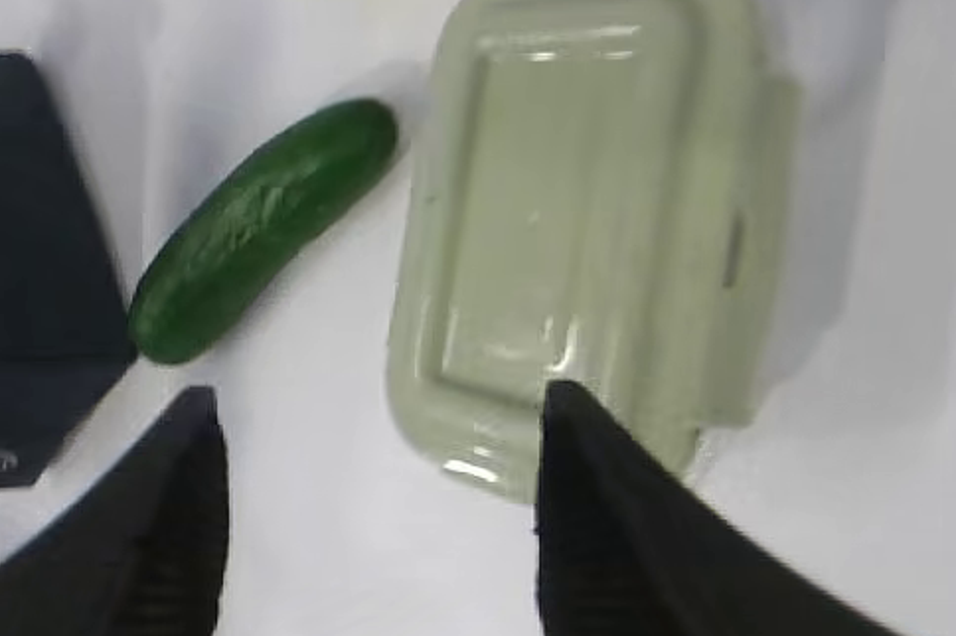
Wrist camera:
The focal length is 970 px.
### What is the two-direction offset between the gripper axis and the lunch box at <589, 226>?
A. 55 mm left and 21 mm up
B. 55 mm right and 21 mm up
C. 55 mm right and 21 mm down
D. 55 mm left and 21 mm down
C

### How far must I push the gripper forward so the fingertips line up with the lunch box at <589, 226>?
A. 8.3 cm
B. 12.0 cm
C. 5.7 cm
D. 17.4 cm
B

